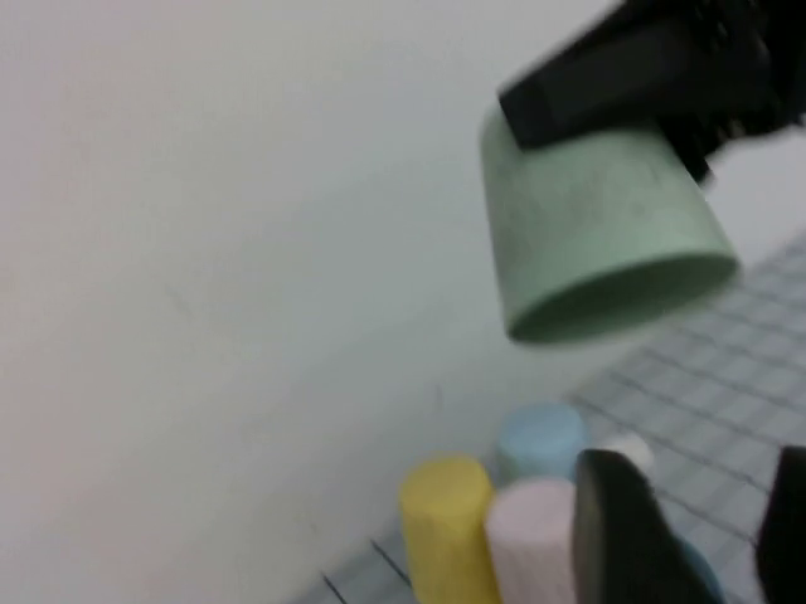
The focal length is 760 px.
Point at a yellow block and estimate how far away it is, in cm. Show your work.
Pixel: (446, 496)
Edges: (403, 533), (483, 529)
Apparent size = sqrt((483 - 403)**2 + (533 - 529)**2) = 80 px
Actual size ~ 4.6 cm
Depth = focal length * actual size / apparent size = 760 * 4.6 / 80 = 43.7 cm
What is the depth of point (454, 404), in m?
0.614
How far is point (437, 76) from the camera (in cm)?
52.6
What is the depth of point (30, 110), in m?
0.400
